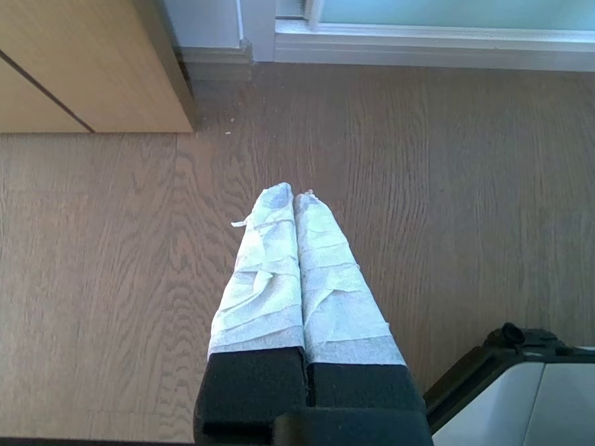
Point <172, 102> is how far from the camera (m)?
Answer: 0.552 m.
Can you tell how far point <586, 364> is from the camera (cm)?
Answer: 43.4 cm.
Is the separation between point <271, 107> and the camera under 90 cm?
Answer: Yes.
